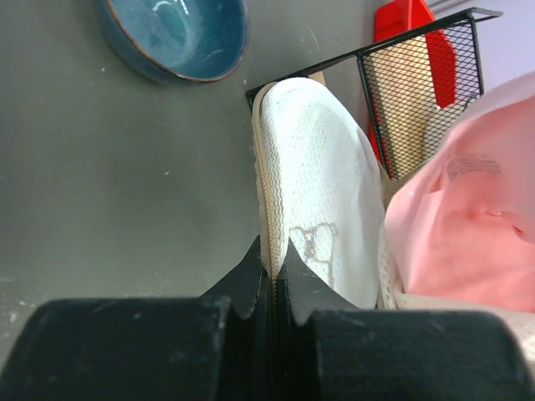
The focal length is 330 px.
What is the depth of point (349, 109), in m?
0.579
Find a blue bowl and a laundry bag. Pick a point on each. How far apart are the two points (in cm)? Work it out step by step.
Blue bowl: at (188, 39), depth ~ 33.9 cm
Laundry bag: at (318, 181), depth ~ 18.1 cm
Difference in the image plane ~ 19.4 cm
Depth difference = 33.9 - 18.1 = 15.8 cm
Distance = sqrt(difference in the image plane**2 + depth difference**2) = sqrt(19.4**2 + 15.8**2) = 25.0 cm
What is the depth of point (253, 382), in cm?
6.7
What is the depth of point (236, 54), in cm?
31.6
